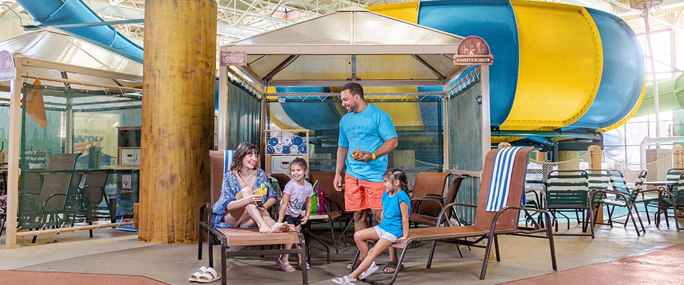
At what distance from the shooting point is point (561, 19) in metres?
8.36

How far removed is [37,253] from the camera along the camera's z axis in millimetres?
4895

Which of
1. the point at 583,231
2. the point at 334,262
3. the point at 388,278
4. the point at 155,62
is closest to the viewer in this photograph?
the point at 388,278

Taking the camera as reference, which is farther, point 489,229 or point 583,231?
point 583,231

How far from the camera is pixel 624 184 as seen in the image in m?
8.59

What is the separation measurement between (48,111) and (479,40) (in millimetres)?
4627

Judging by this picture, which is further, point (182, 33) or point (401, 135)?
point (401, 135)

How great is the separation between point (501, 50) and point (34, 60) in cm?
603

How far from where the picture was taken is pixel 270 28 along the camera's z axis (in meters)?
21.5

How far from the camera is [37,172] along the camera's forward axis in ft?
18.7

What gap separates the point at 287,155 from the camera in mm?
6868

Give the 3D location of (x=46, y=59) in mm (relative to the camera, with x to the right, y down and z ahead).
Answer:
(-3116, -870, 5611)

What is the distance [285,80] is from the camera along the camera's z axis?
7.16 metres

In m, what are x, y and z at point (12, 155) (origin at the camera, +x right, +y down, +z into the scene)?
(-3.32, 0.13, 5.34)

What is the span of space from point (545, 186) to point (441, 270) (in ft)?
11.6

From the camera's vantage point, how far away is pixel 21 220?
18.0 ft

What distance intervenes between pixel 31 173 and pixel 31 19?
49.4 feet

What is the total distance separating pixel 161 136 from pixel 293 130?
65.9 inches

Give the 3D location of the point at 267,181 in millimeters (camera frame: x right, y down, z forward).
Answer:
(-582, 304, 4177)

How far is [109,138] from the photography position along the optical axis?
254 inches

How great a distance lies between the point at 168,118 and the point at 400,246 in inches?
123

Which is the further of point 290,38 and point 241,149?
point 290,38

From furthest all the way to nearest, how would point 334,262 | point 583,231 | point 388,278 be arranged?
1. point 583,231
2. point 334,262
3. point 388,278
